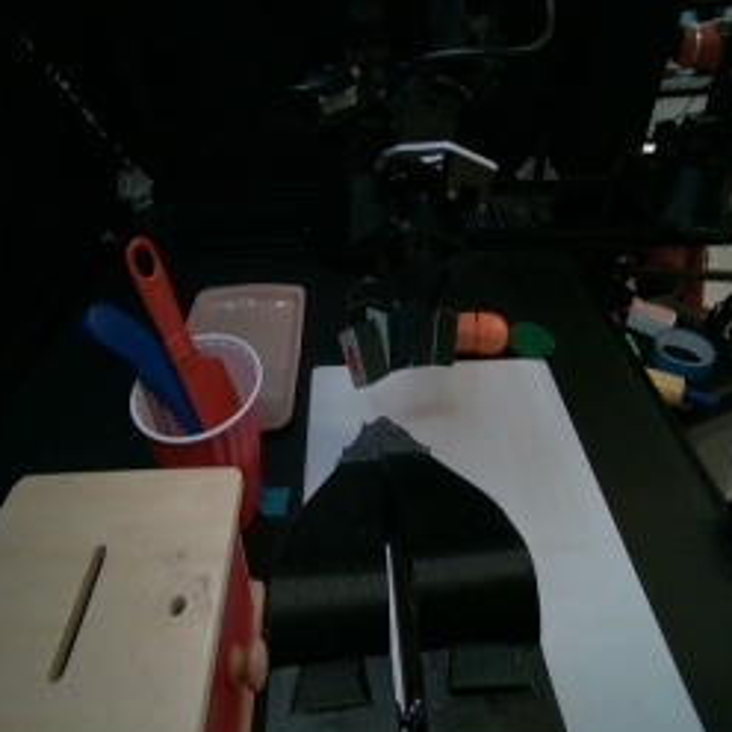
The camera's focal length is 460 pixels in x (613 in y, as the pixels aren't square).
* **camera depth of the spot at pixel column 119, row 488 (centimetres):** 27
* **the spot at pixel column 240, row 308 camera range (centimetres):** 59
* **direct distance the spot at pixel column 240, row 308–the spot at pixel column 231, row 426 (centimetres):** 30
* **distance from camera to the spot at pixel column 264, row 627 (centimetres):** 8
